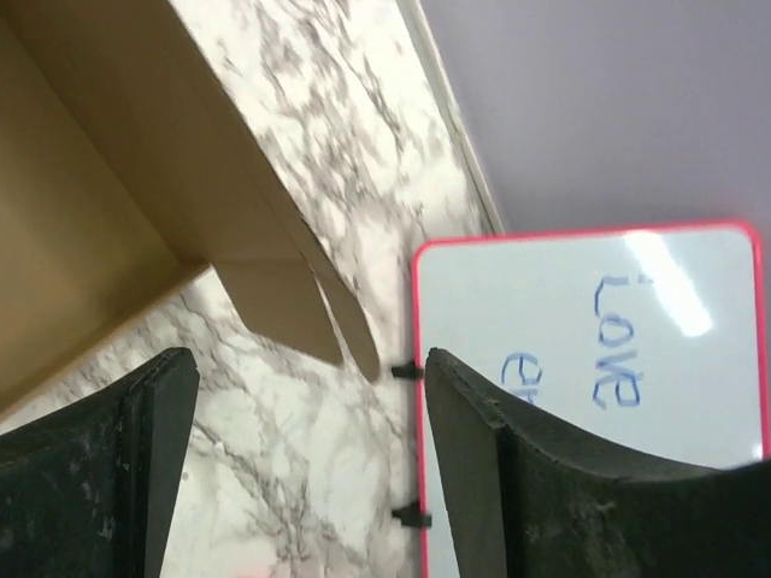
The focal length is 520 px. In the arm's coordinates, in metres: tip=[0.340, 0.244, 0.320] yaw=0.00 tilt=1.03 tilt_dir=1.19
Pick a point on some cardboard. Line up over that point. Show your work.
Cardboard: at (45, 175)
Going straight down, the gripper lands at: (120, 335)
Error right in the picture ≈ -0.053 m
Error up in the picture ≈ 0.119 m
Picture right, in the arm's axes = (cos(yaw), sin(yaw)) = (cos(0.00), sin(0.00)) = (1.000, 0.000)
Picture up, in the arm's axes = (-sin(yaw), cos(yaw)) = (0.000, 1.000)
Move = error right × picture right + error up × picture up = -0.053 × (1.000, 0.000) + 0.119 × (0.000, 1.000) = (-0.053, 0.119) m
New position = tip + move = (0.340, 0.244) + (-0.053, 0.119) = (0.287, 0.363) m
Length of the move = √((-0.053)² + 0.119²) = 0.130 m
Already lined up (within 0.02 m)? 0.130 ≥ 0.02, so no
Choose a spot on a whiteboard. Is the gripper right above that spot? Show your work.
Whiteboard: at (606, 319)
Going straight down, the gripper lands at: (120, 335)
Error right in the picture ≈ 0.396 m
Error up in the picture ≈ 0.009 m
Picture right, in the arm's axes = (cos(yaw), sin(yaw)) = (cos(0.00), sin(0.00)) = (1.000, 0.000)
Picture up, in the arm's axes = (-sin(yaw), cos(yaw)) = (0.000, 1.000)
Move = error right × picture right + error up × picture up = 0.396 × (1.000, 0.000) + 0.009 × (0.000, 1.000) = (0.396, 0.009) m
New position = tip + move = (0.340, 0.244) + (0.396, 0.009) = (0.736, 0.253) m
Length of the move = √(0.396² + 0.009²) = 0.396 m
Lined up (within 0.02 m)? 0.396 ≥ 0.02, so no
